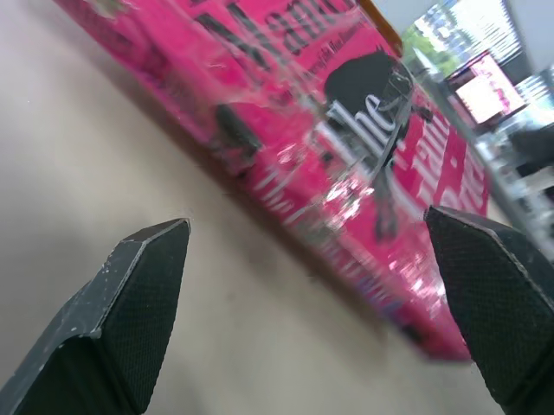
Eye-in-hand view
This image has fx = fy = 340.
Is point x=67, y=169 more remote from the camera than point x=280, y=79? (Y/N)
Answer: N
how far away is point x=180, y=114 from the camera in this shot
Answer: approximately 12.5 cm
Report the depth value at point x=325, y=151.
Answer: approximately 14.0 cm
camera to point x=299, y=142 distance pls
Answer: approximately 13.3 cm
What depth would a depth sensor at the camera report for point x=144, y=142?
Answer: approximately 13.5 cm
In this picture, how far from the camera is point x=102, y=73?
Answer: approximately 13.8 cm
what is distance between point x=325, y=151 and point x=180, y=114
Answer: approximately 5.8 cm
Estimate the real-world distance between point x=280, y=79 and point x=102, y=73.
Answer: approximately 7.3 cm
